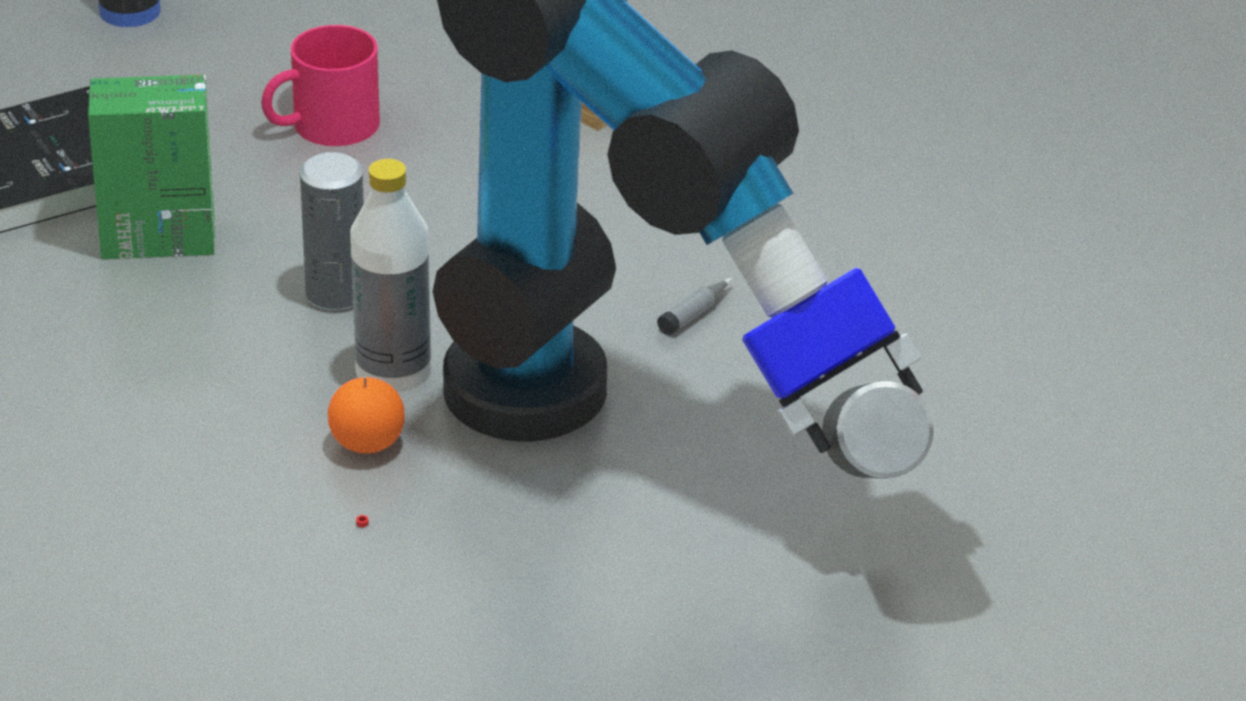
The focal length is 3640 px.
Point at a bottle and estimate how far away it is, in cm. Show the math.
Location: (391, 283)
Edges: (352, 276), (428, 274)
Size in the image = √((428 - 352)² + (276 - 274)²) = 76 px
Actual size ≈ 6.2 cm
Distance from the camera = focal length · actual size / size in the image = 3640 · 6.2 / 76 = 296.9 cm
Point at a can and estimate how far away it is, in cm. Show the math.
Location: (329, 227)
Edges: (330, 152), (336, 310)
Size in the image = √((336 - 330)² + (310 - 152)²) = 158 px
Actual size ≈ 14.1 cm
Distance from the camera = focal length · actual size / size in the image = 3640 · 14.1 / 158 = 324.8 cm
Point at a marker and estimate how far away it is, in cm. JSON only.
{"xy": [690, 307], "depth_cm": 311.9}
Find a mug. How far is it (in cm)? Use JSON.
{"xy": [330, 86], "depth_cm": 330.4}
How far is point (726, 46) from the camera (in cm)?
349.0
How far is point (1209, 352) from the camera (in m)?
3.10
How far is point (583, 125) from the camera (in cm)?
337.6
